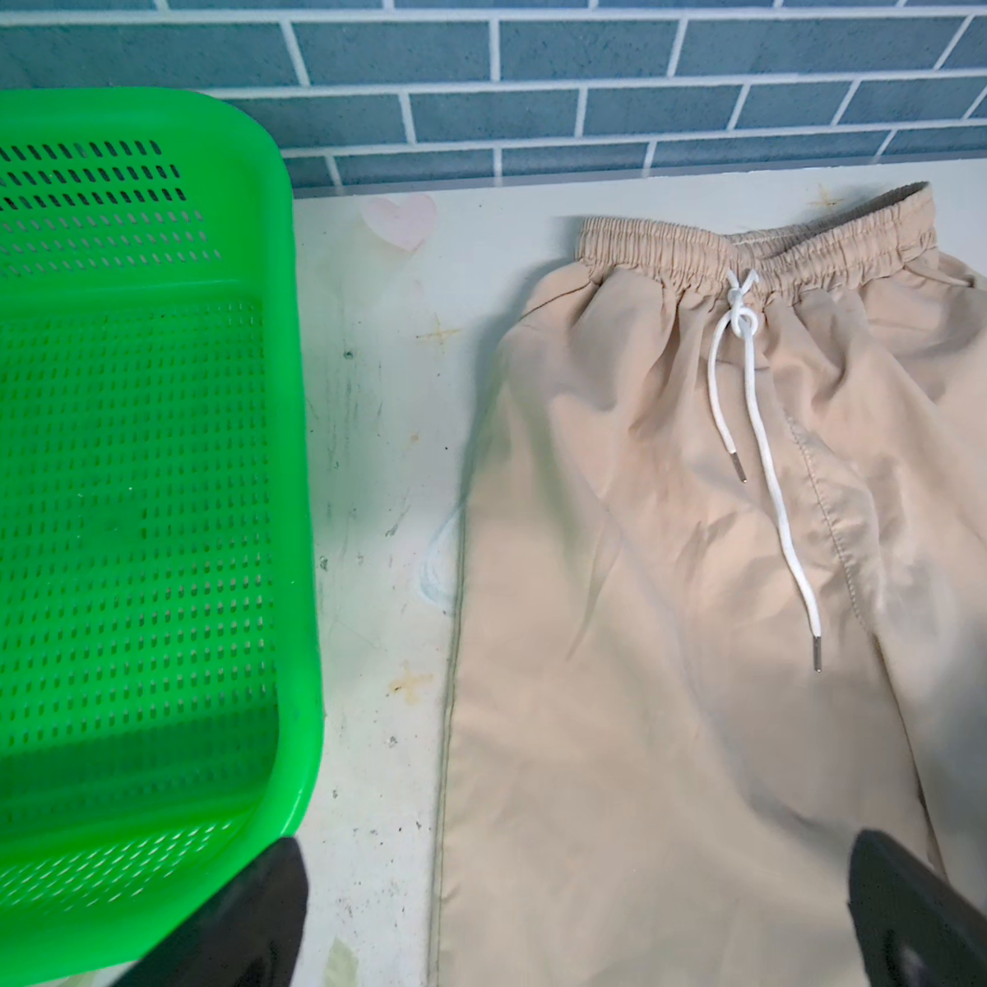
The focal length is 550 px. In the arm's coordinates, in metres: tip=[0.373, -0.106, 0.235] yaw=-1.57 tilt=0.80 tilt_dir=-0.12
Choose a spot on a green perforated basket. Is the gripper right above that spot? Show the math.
Green perforated basket: at (62, 513)
Spot straight below the gripper: (520, 773)
Offset right in the picture: about -0.263 m
Offset up in the picture: about 0.132 m
Picture right, in the arm's axes = (cos(yaw), sin(yaw)) = (cos(-1.57), sin(-1.57)) = (0.001, -1.000)
Picture up, in the arm's axes = (-sin(yaw), cos(yaw)) = (1.000, 0.001)
Move = offset right * picture right + offset up * picture up = -0.263 * (0.001, -1.000) + 0.132 * (1.000, 0.001) = (0.132, 0.263) m
Goal = tip + move = (0.373, -0.106) + (0.132, 0.263) = (0.505, 0.157) m
Length of the move = sqrt(0.132^2 + 0.263^2) = 0.294 m
Lined up (within 0.02 m)? 0.294 >= 0.02, so no
